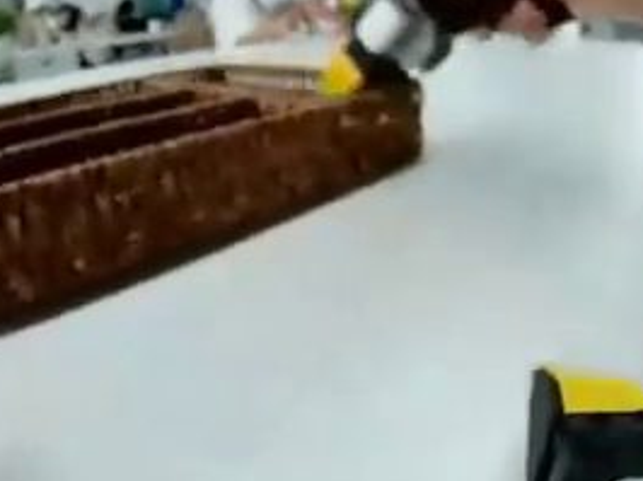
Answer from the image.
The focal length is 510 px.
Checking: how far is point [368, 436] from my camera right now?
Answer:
I'd estimate 13.0 centimeters.
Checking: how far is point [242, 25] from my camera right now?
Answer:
I'd estimate 154.2 centimeters.
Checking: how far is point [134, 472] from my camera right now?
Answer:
I'd estimate 11.5 centimeters.
